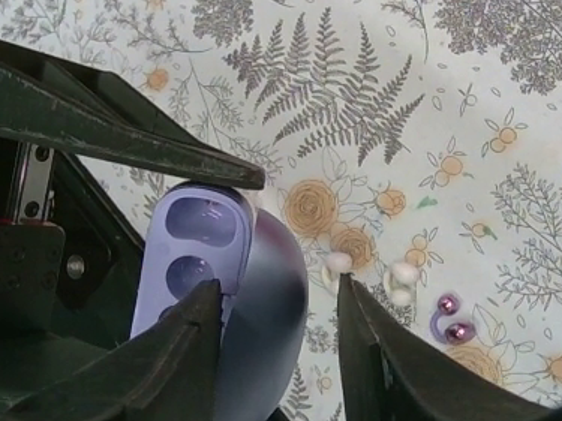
Question: From the tips of the fingers, how far forward along the approach axis is the lavender charging case at (206, 232)? Answer in centimetres.
Answer: 1.6 centimetres

Question: distance left right from fingers to the lavender charging case at (206, 232)? Answer in centimetres.
Answer: left 2.0 centimetres

